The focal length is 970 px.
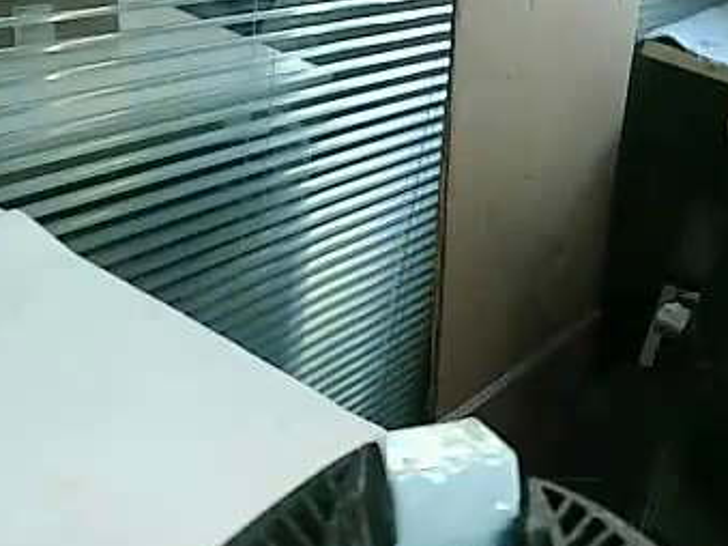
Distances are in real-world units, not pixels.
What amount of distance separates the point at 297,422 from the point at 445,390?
30.41 inches

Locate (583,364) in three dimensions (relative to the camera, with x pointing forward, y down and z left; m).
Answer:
(1.679, 0.161, -0.387)

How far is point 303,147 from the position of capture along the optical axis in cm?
108.6

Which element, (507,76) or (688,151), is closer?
(507,76)

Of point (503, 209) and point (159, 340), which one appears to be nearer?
point (159, 340)

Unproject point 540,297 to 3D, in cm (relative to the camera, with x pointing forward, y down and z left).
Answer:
(147.7, 3.7, -27.1)

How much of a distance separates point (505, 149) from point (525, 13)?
0.562 feet

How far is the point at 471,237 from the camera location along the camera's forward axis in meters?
1.281

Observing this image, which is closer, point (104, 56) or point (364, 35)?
point (104, 56)

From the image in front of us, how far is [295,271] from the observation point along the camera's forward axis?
1132 millimetres

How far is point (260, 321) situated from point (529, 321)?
20.32 inches

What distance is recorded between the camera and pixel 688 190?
161.7 centimetres

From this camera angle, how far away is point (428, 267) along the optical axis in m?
1.326

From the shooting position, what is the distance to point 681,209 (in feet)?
5.555

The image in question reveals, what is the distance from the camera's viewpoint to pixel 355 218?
3.881ft

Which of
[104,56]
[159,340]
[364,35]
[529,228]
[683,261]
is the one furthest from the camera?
[683,261]

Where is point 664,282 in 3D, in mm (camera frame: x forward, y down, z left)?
(1780, 16, -566)

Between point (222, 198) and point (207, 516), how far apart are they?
540mm

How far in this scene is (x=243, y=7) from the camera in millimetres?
970

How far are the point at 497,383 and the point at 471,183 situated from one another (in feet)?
1.182

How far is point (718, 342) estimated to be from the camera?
33.09 inches

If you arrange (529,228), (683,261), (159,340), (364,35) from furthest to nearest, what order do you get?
(683,261) > (529,228) > (364,35) > (159,340)

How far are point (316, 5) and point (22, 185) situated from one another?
1.180ft
